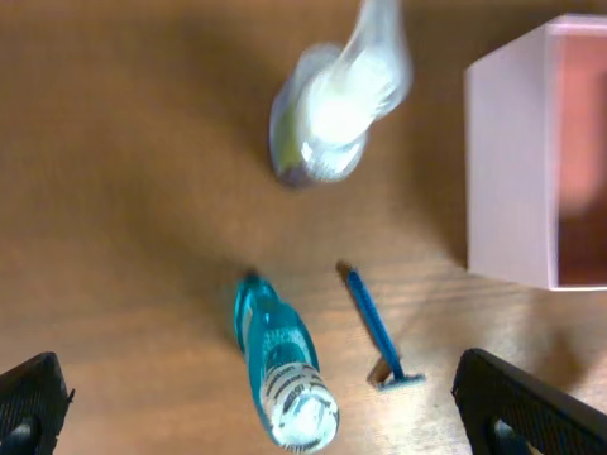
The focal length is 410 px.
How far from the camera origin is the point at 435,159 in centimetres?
38.6

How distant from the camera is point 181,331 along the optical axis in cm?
33.6

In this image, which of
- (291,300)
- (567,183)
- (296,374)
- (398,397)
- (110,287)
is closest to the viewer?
(296,374)

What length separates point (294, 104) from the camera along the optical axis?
0.25 meters

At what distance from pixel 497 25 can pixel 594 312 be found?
0.29 m

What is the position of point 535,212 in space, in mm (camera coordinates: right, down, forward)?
(168, -11, 314)

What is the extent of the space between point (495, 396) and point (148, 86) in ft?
1.08

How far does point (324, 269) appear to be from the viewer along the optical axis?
1.196 ft

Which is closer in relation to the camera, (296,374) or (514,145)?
(296,374)

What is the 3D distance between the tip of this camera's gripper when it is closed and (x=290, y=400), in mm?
94

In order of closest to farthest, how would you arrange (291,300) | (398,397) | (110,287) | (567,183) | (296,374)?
1. (296,374)
2. (110,287)
3. (291,300)
4. (398,397)
5. (567,183)

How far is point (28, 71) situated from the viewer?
30.7 centimetres

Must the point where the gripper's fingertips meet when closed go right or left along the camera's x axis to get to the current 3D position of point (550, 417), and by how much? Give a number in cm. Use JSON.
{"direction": "right", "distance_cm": 5.0}

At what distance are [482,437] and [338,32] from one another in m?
0.35

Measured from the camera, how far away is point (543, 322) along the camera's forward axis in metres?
0.42

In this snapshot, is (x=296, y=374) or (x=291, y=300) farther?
(x=291, y=300)

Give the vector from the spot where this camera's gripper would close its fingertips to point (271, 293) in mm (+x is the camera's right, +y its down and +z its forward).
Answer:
(-16, 18, 228)

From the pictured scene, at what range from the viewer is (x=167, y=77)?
0.33 metres

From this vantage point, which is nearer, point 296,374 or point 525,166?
point 296,374

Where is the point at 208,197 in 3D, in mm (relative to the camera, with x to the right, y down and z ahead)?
(-81, -25, 340)

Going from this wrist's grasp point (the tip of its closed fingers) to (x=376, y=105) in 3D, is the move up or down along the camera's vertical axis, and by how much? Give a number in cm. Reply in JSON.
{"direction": "up", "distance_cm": 9.5}

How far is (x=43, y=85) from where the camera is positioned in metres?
0.31

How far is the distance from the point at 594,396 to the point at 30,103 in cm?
58.4

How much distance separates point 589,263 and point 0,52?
559 mm

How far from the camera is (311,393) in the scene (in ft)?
0.59

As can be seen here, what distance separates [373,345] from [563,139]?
0.888 feet

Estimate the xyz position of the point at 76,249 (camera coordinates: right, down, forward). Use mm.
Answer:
(-184, 18, 315)
